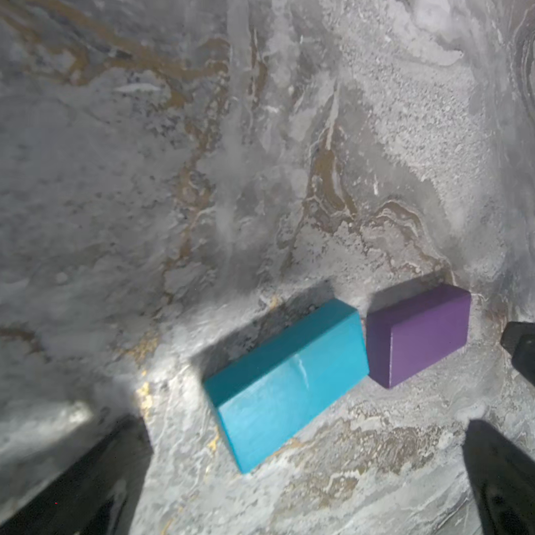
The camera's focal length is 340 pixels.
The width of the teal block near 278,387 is 32 mm.
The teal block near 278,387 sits 111 mm from the camera.
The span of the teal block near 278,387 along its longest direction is 58 mm.
